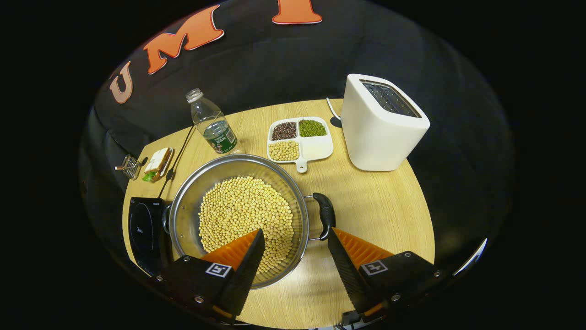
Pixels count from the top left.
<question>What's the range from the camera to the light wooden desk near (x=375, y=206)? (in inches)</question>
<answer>9.3 inches</answer>
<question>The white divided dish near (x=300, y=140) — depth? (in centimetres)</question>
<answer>33.3 centimetres</answer>
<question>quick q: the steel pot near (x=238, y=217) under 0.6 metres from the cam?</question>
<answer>yep</answer>
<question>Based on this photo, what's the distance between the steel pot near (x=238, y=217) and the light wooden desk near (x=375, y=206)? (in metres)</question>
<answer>0.265 metres</answer>
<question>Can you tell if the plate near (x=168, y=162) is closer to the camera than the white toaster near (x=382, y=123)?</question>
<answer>nope</answer>
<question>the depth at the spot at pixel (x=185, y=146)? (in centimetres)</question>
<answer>41.7 centimetres</answer>
